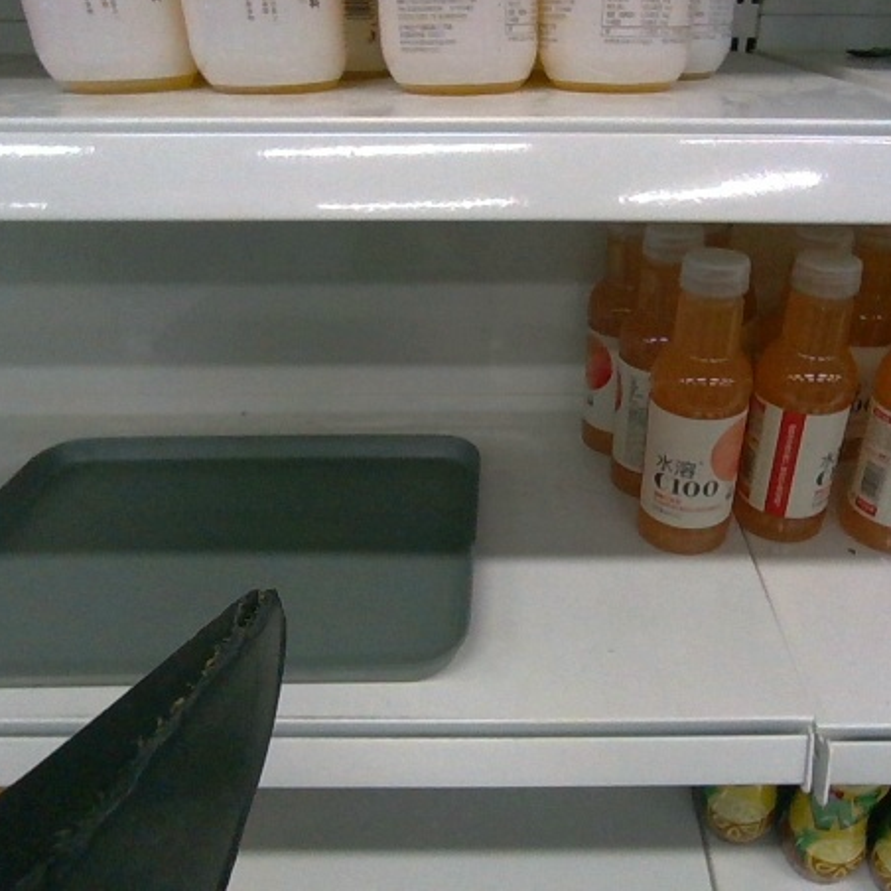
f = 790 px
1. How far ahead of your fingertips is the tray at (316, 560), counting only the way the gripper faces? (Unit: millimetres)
320 millimetres
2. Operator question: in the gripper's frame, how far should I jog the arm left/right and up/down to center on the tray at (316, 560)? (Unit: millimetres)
Left 149 millimetres, then down 258 millimetres
